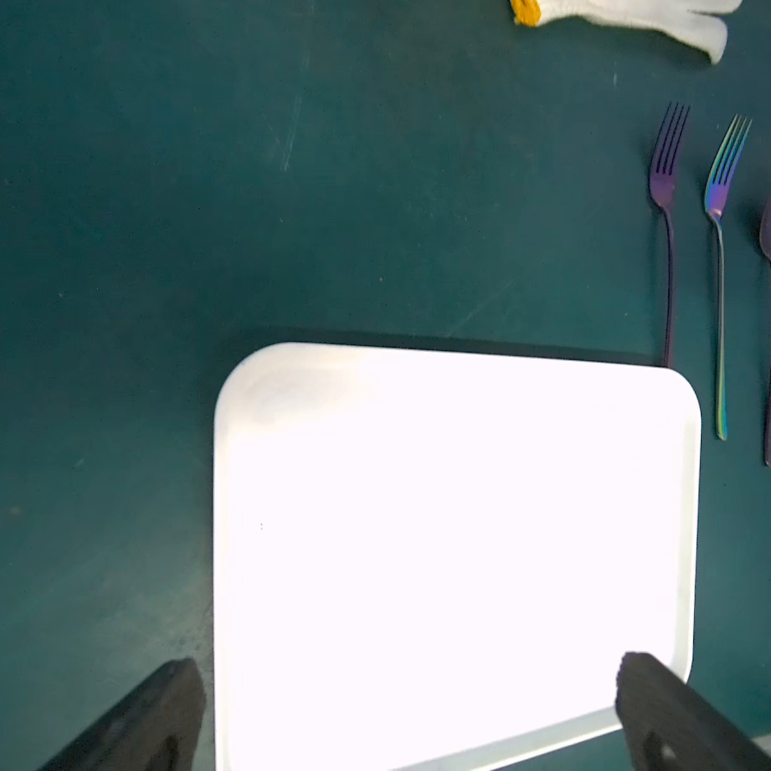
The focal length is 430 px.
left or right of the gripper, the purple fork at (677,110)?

right

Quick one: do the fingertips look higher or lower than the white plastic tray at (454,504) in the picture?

lower

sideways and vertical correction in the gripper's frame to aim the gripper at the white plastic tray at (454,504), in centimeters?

2.5 centimeters to the right and 6.7 centimeters down

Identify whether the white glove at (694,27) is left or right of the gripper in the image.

right

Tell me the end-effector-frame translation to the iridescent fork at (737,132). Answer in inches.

9.3 inches to the right, 4.6 inches up and 11.8 inches forward

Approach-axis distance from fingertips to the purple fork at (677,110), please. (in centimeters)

28.7 centimeters

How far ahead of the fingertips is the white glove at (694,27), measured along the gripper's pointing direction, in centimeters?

29.7 centimeters

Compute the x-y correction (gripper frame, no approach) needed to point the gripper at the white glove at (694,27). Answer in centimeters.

18.6 centimeters to the right and 17.2 centimeters up

